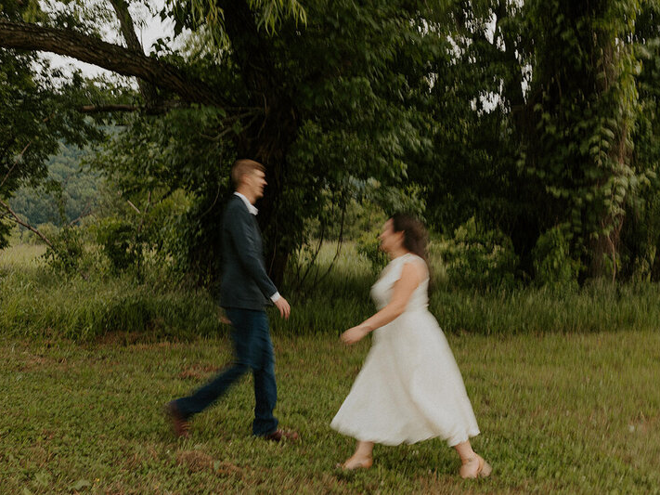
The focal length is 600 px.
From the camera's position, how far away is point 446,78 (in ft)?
43.4

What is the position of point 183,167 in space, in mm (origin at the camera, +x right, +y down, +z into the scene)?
(-2622, -1426, 10693)

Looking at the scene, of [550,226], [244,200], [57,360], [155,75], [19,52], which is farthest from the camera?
[19,52]

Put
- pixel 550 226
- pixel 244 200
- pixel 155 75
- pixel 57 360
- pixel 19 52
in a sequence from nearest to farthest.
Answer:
1. pixel 244 200
2. pixel 57 360
3. pixel 155 75
4. pixel 550 226
5. pixel 19 52

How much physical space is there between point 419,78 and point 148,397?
31.2 feet

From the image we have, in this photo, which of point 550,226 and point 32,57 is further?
point 32,57

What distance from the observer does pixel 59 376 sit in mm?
7070

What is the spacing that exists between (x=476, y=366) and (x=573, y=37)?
7003 millimetres

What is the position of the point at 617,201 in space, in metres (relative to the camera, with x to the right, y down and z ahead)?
(5.35, -0.86, 11.27)

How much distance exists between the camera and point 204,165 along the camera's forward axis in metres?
10.2

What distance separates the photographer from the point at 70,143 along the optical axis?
16.2m

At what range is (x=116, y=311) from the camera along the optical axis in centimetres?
963

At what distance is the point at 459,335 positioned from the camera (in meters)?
10.1

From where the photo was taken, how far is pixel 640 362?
8.20 m

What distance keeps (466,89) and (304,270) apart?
17.8 ft

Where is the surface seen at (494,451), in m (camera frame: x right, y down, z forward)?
(1.32, 1.64, 4.85)

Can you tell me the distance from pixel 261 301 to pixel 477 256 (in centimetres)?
993

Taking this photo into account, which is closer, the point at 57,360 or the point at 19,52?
the point at 57,360

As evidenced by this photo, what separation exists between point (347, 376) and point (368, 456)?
291 cm

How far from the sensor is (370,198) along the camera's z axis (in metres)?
11.7

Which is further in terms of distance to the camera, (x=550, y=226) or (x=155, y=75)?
(x=550, y=226)

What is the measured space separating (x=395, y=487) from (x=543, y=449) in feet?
4.74

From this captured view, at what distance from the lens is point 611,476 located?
4393 mm
